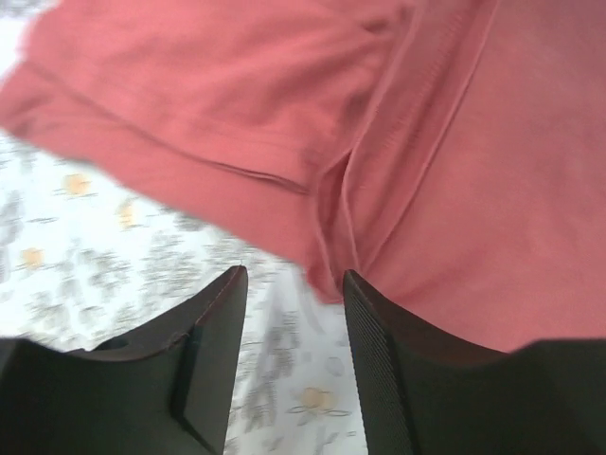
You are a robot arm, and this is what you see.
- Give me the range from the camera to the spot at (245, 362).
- 203 millimetres
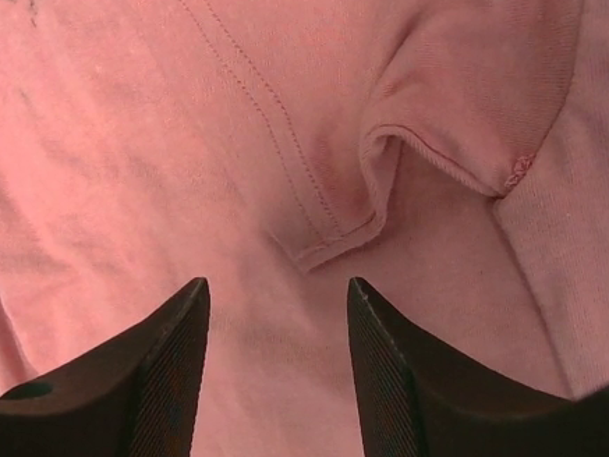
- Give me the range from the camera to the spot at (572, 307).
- 141 millimetres
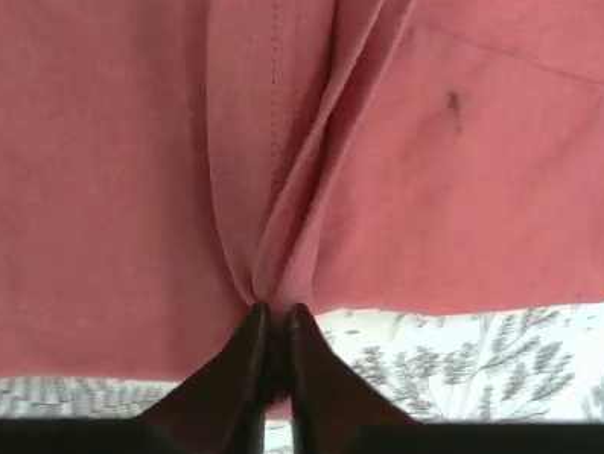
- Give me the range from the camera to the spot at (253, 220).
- 154 millimetres
